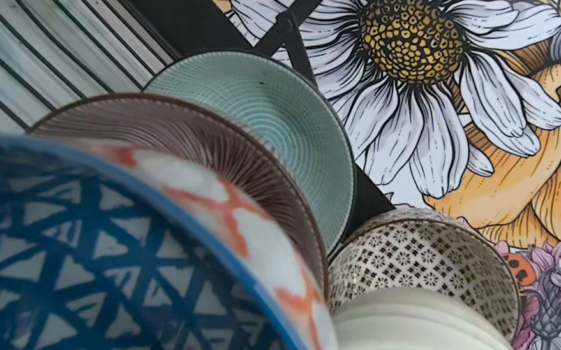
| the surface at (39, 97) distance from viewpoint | 9.3 in |
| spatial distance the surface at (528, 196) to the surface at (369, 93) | 7.9 in |
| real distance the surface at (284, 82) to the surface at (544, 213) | 15.2 in |
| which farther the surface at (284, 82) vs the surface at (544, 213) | The surface at (544, 213) |
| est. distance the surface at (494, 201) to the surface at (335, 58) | 9.0 in |
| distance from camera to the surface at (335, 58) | 16.7 in |
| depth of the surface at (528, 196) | 17.1 in |
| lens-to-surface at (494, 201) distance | 17.6 in |
